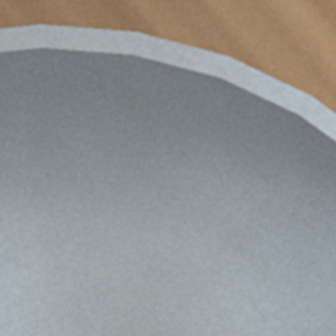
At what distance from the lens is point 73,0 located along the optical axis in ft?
0.388

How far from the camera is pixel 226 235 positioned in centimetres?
12.0

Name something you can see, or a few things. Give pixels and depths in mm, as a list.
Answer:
- bowl [63,288]: 123 mm

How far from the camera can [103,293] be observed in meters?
0.124

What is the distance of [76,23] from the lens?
119 mm

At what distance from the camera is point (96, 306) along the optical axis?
0.124 metres

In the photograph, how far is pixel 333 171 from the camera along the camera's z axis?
10.1 centimetres
